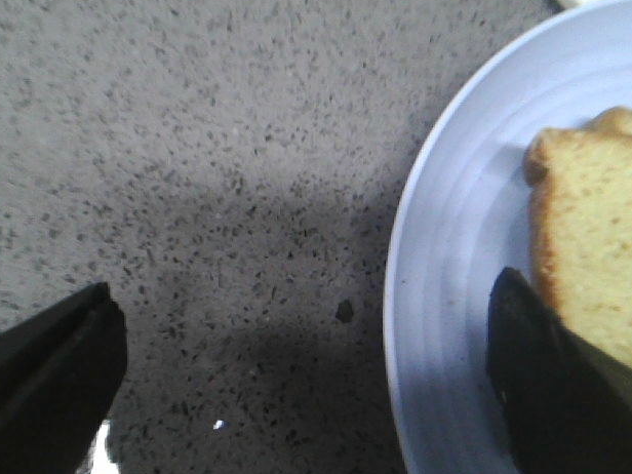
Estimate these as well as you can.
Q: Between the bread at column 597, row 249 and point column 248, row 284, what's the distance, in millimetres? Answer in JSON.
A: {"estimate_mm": 101}
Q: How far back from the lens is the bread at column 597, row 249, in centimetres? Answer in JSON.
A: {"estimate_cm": 13.6}
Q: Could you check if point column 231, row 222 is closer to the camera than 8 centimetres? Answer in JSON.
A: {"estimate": false}
